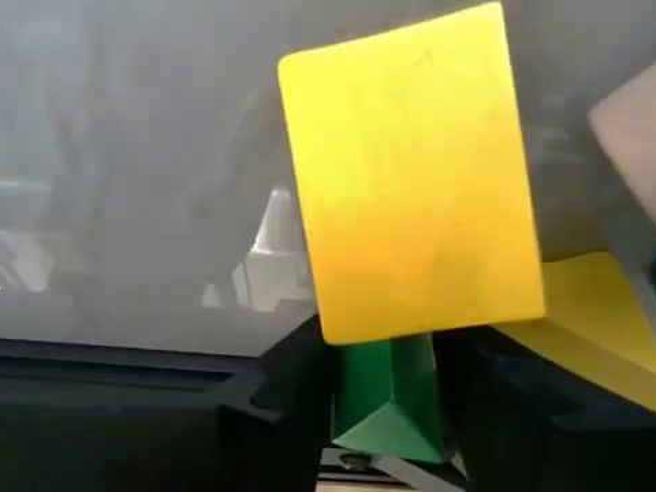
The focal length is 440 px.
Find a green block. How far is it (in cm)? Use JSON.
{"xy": [388, 390], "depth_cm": 7.4}
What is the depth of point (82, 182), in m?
0.087
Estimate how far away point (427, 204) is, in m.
0.061
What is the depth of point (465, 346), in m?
0.083
